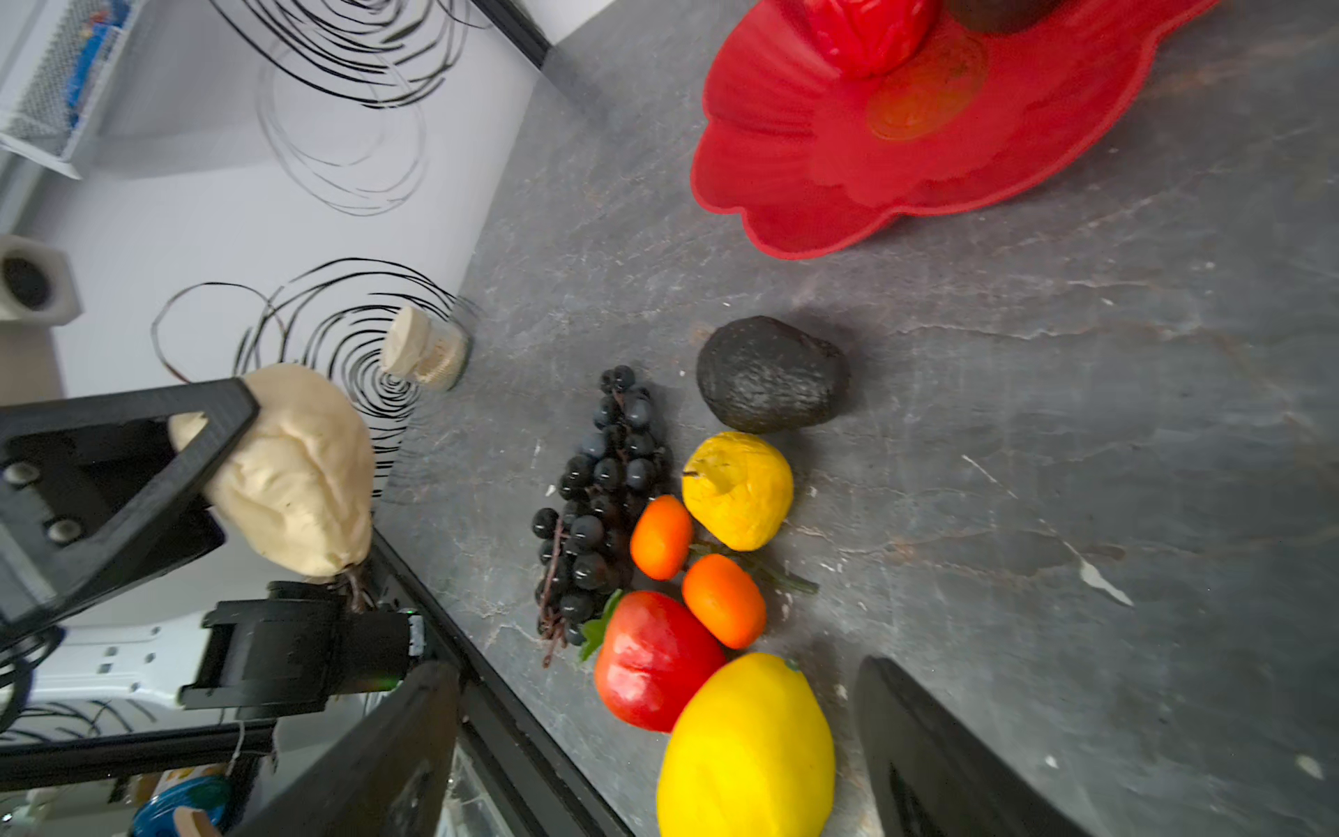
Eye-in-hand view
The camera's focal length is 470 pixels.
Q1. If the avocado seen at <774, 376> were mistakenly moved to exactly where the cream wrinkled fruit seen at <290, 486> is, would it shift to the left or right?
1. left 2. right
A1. 1

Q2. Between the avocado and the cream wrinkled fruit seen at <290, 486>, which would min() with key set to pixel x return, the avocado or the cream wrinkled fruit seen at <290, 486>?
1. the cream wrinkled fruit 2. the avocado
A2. 1

